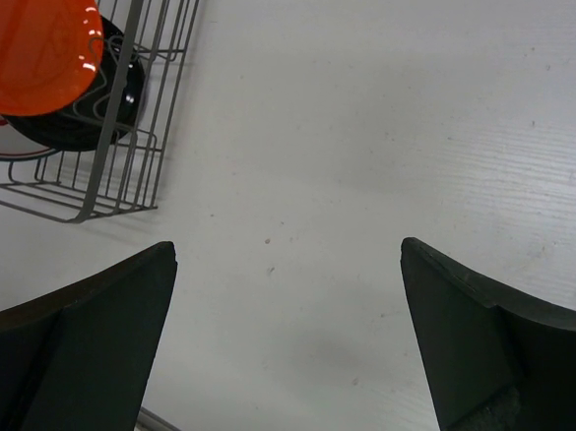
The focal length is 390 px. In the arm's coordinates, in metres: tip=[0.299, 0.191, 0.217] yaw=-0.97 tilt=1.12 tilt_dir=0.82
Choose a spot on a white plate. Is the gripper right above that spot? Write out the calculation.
White plate: pixel (5, 145)
Going straight down, the gripper lands at: (390, 262)
Offset right in the image: about -0.379 m
Offset up in the image: about 0.129 m
Image right, in the arm's axes = (cos(yaw), sin(yaw)) = (cos(-0.97), sin(-0.97)) = (0.565, -0.825)
Image up, in the arm's axes = (-sin(yaw), cos(yaw)) = (0.825, 0.565)
Move = offset right * image right + offset up * image up = -0.379 * (0.565, -0.825) + 0.129 * (0.825, 0.565) = (-0.108, 0.386) m
Target = tip + move = (0.299, 0.191) + (-0.108, 0.386) = (0.191, 0.577) m
Distance to move = sqrt((-0.108)^2 + 0.386^2) = 0.401 m
Lined up (within 0.02 m)? 0.401 >= 0.02, so no
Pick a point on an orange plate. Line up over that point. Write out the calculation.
Orange plate: pixel (41, 17)
Going straight down, the gripper lands at: (390, 262)
Offset right in the image: about -0.274 m
Offset up in the image: about 0.223 m
Image right, in the arm's axes = (cos(yaw), sin(yaw)) = (cos(-0.97), sin(-0.97)) = (0.565, -0.825)
Image up, in the arm's axes = (-sin(yaw), cos(yaw)) = (0.825, 0.565)
Move = offset right * image right + offset up * image up = -0.274 * (0.565, -0.825) + 0.223 * (0.825, 0.565) = (0.029, 0.352) m
Target = tip + move = (0.299, 0.191) + (0.029, 0.352) = (0.328, 0.543) m
Distance to move = sqrt(0.029^2 + 0.352^2) = 0.353 m
Lined up already (within 0.02 m)? 0.353 >= 0.02, so no
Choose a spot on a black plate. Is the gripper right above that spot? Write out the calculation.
Black plate: pixel (59, 130)
Going straight down, the gripper lands at: (390, 262)
Offset right in the image: about -0.308 m
Offset up in the image: about 0.137 m
Image right, in the arm's axes = (cos(yaw), sin(yaw)) = (cos(-0.97), sin(-0.97)) = (0.565, -0.825)
Image up, in the arm's axes = (-sin(yaw), cos(yaw)) = (0.825, 0.565)
Move = offset right * image right + offset up * image up = -0.308 * (0.565, -0.825) + 0.137 * (0.825, 0.565) = (-0.061, 0.332) m
Target = tip + move = (0.299, 0.191) + (-0.061, 0.332) = (0.238, 0.523) m
Distance to move = sqrt((-0.061)^2 + 0.332^2) = 0.338 m
Lined up (within 0.02 m)? 0.338 >= 0.02, so no
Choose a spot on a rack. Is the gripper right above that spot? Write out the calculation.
Rack: pixel (75, 182)
Going straight down, the gripper lands at: (390, 262)
Offset right in the image: about -0.389 m
Offset up in the image: about 0.109 m
Image right, in the arm's axes = (cos(yaw), sin(yaw)) = (cos(-0.97), sin(-0.97)) = (0.565, -0.825)
Image up, in the arm's axes = (-sin(yaw), cos(yaw)) = (0.825, 0.565)
Move = offset right * image right + offset up * image up = -0.389 * (0.565, -0.825) + 0.109 * (0.825, 0.565) = (-0.130, 0.383) m
Target = tip + move = (0.299, 0.191) + (-0.130, 0.383) = (0.169, 0.574) m
Distance to move = sqrt((-0.130)^2 + 0.383^2) = 0.404 m
Lined up (within 0.02 m)? 0.404 >= 0.02, so no
